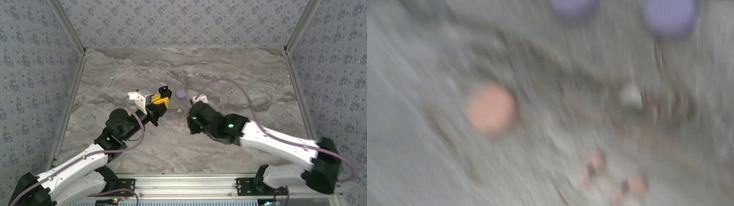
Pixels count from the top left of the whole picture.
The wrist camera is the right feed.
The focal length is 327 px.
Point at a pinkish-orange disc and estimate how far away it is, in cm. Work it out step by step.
Location: (491, 109)
Edges: (472, 125), (510, 93)
Apparent span = sqrt((510 - 472)**2 + (125 - 93)**2) = 50 px
Physical span ~ 4.8 cm
Depth = focal length * physical span / apparent span = 327 * 4.8 / 50 = 31.4 cm
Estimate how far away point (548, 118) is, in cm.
31.5
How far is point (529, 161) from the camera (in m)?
0.305
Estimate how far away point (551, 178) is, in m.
0.295
